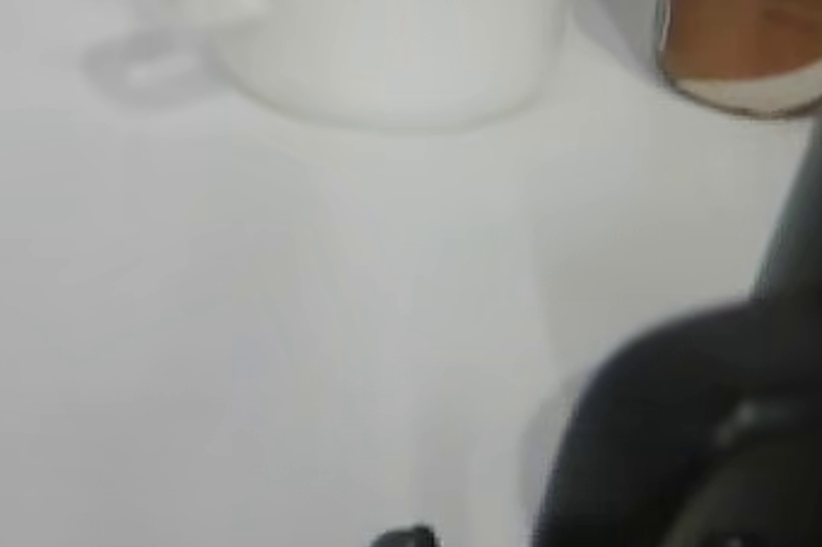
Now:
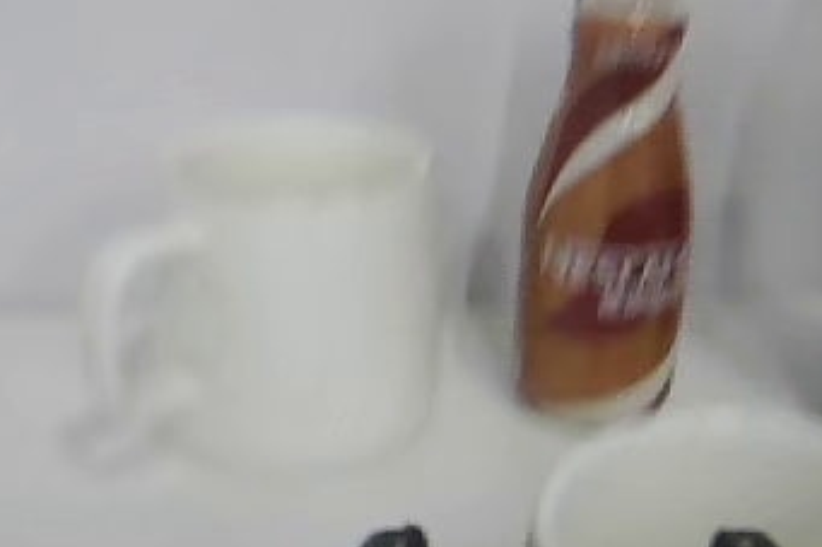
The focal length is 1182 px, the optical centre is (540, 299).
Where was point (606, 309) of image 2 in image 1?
out of view
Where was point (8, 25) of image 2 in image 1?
out of view
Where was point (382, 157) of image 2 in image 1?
out of view
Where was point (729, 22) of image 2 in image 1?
out of view
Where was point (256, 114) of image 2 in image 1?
out of view
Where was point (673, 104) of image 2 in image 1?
out of view
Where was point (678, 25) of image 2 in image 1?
out of view
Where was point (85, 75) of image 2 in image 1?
out of view
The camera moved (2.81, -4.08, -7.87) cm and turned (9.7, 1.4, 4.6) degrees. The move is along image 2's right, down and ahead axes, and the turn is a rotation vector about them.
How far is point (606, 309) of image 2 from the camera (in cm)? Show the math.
Match in image 1: out of view, so can't triangulate
Depth by eye ≈ 37.7 cm
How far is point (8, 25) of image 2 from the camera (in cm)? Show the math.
Match in image 1: out of view, so can't triangulate
Depth by eye ≈ 41.0 cm
